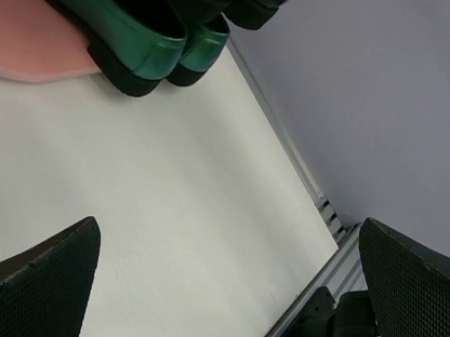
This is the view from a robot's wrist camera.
Prompt: How much do the fingers need to go left or right to get in line with the green shoes near (141,32)?
Response: From here, 103 millimeters left.

Prompt: how far is the green shoes near (141,32) in front of gripper along the direction its pointing
Response: About 348 millimeters along the axis.

